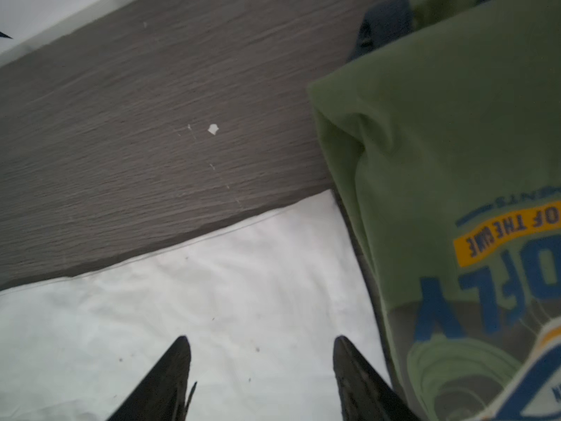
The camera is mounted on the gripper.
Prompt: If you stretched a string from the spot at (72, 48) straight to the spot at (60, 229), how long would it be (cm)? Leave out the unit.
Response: 15.6

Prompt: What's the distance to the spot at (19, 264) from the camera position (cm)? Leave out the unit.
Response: 23.1

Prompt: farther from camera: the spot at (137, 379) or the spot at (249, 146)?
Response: spot at (137, 379)

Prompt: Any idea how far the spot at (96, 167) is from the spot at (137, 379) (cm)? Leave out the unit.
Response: 17.4

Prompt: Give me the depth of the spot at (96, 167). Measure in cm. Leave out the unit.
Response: 20.1

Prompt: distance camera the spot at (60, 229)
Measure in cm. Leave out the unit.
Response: 21.4

